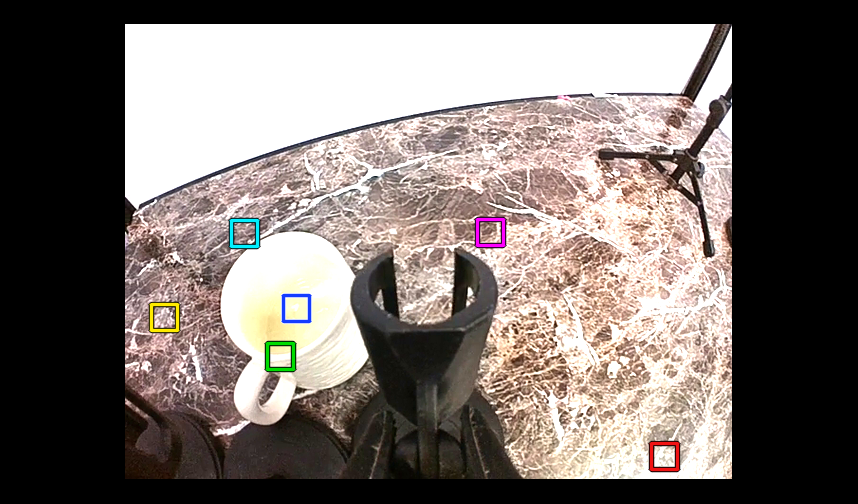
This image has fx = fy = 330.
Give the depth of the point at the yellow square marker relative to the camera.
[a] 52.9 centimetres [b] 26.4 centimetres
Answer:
[b]
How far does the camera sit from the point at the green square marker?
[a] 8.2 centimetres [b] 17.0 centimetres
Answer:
[b]
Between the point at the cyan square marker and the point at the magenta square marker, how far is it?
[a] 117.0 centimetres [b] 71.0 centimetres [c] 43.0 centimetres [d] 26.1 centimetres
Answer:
[d]
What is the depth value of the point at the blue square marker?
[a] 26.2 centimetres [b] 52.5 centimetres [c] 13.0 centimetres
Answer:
[a]
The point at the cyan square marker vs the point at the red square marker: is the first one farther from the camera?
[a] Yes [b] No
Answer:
[a]
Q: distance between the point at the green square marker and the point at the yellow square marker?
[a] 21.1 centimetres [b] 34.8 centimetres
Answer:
[a]
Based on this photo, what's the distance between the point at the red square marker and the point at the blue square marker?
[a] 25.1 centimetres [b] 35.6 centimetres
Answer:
[b]
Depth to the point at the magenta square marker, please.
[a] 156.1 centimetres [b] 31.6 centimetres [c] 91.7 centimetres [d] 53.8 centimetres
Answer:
[b]
